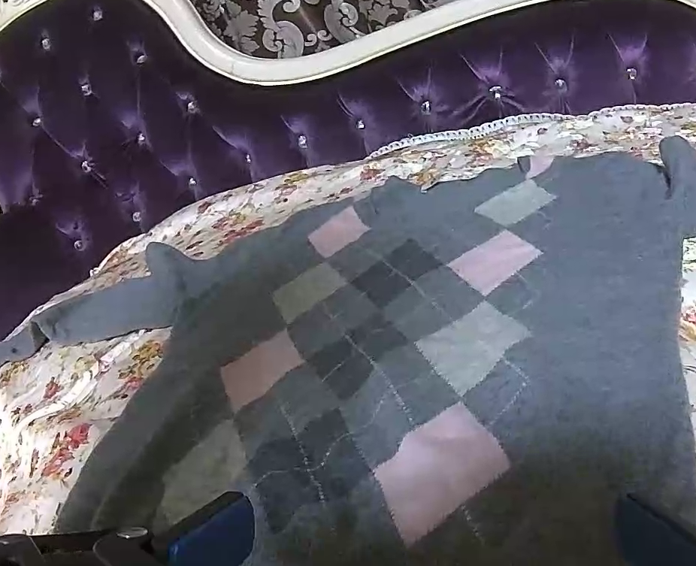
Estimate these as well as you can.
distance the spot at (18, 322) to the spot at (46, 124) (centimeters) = 31.0
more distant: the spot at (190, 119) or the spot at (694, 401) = spot at (190, 119)
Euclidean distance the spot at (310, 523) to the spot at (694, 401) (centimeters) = 17.8
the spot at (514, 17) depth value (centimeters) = 64.5
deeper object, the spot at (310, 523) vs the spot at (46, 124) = spot at (46, 124)
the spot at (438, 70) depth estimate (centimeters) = 69.5
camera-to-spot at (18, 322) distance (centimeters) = 69.2
